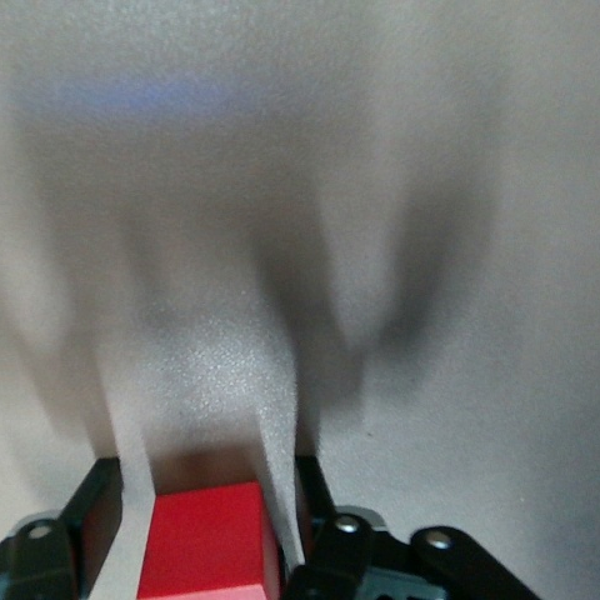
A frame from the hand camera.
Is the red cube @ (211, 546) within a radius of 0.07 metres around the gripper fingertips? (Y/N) Y.
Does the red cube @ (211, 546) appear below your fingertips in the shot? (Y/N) Y.
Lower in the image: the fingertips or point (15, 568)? Point (15, 568).
